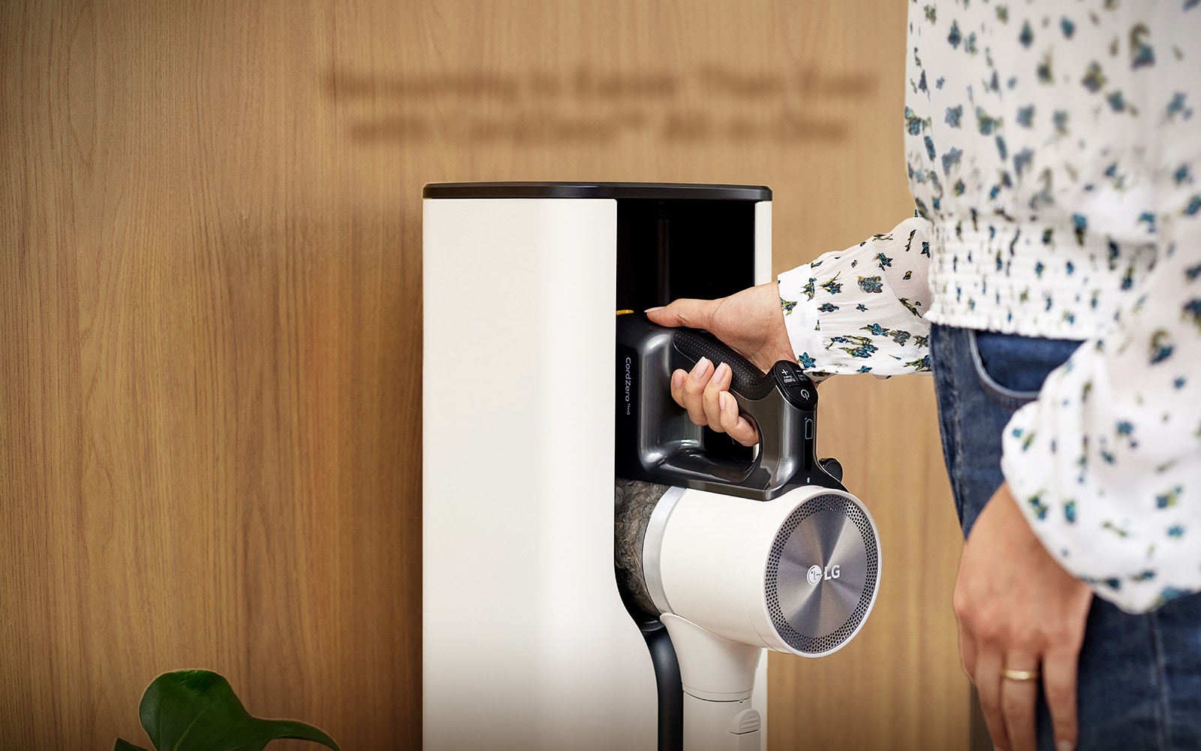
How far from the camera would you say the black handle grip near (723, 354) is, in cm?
approx. 120.7 centimetres

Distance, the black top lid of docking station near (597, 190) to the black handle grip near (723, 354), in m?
approx. 0.155 metres

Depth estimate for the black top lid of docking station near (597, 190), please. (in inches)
approx. 47.2 inches

